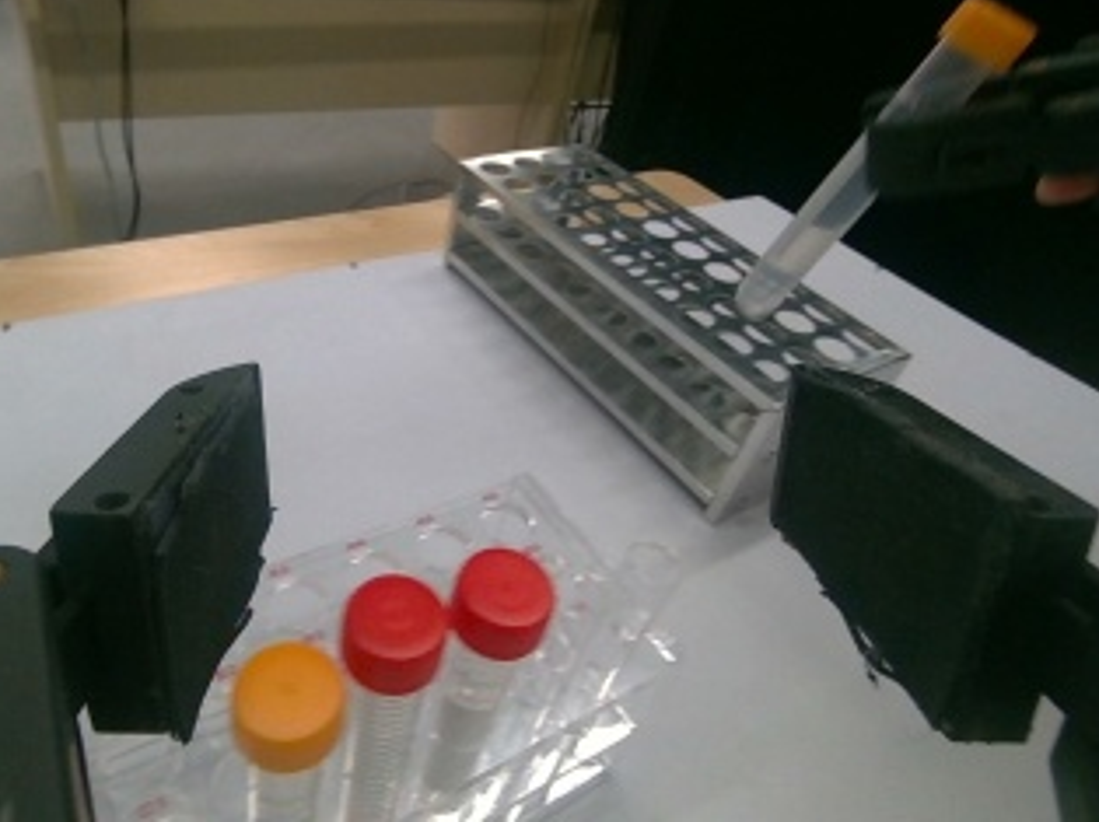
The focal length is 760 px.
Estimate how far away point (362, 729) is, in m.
0.159
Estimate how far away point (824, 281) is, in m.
0.560
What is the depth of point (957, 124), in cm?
21.0
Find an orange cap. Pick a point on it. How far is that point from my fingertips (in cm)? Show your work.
Where the fingertips would meet: at (513, 445), depth ≈ 11.2 cm
Orange cap: at (288, 687), depth ≈ 13.6 cm
Forward = object depth - fingertip depth = 13.6 - 11.2 = 2.4 cm
Right of the fingertips ≈ -3.8 cm
Down from the fingertips ≈ 4.5 cm
Distance = sqrt(forward^2 + right^2 + down^2) = sqrt(2.4^2 + (-3.8)^2 + 4.5^2) = 6.4 cm
